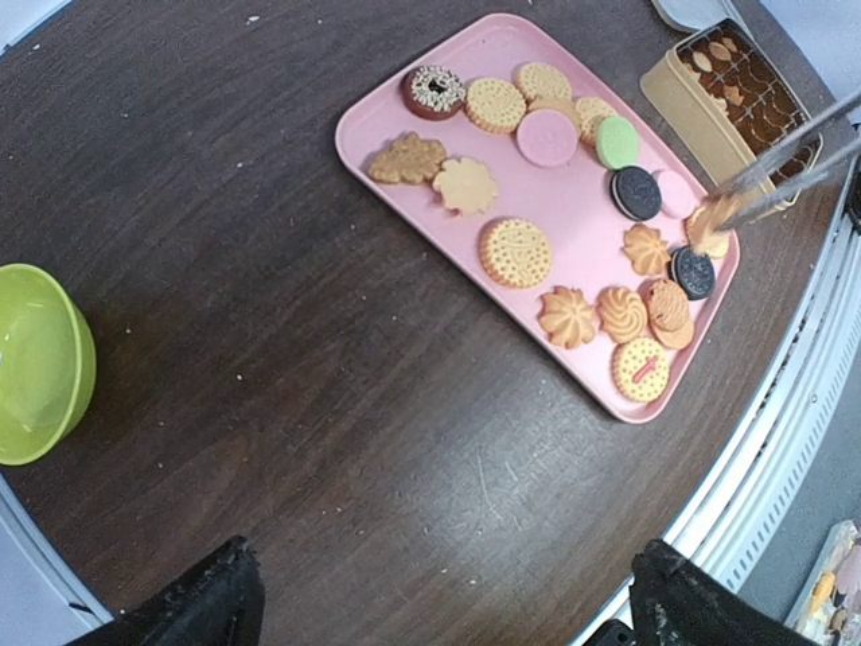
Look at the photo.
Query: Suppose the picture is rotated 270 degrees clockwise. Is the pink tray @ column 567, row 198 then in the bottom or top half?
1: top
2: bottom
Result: 1
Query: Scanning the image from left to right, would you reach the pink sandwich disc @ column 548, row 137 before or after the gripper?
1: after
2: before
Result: 1
